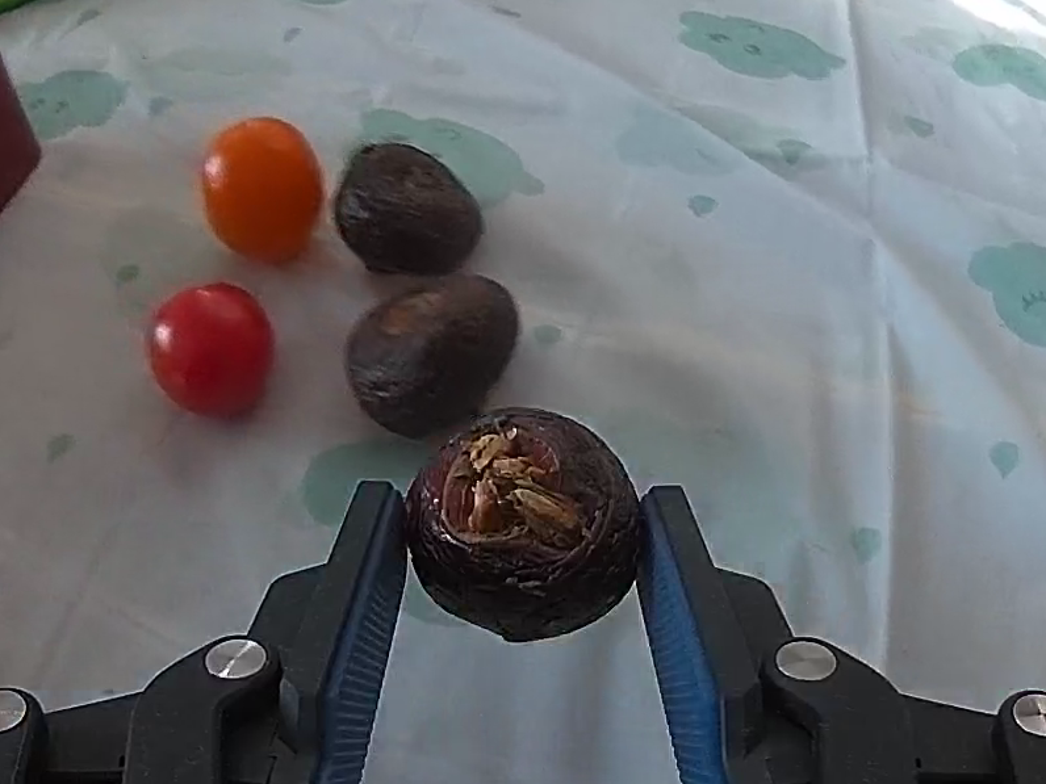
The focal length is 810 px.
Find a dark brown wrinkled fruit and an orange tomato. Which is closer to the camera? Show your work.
Dark brown wrinkled fruit: pixel (523, 529), depth: about 10.7 cm
Orange tomato: pixel (260, 174), depth: about 19.7 cm
Depths: 10.7 < 19.7
Closer to the camera: dark brown wrinkled fruit
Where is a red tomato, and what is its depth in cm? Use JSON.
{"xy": [209, 339], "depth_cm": 17.0}
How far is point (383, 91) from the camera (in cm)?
27.4
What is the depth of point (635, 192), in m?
0.236
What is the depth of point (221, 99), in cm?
27.5
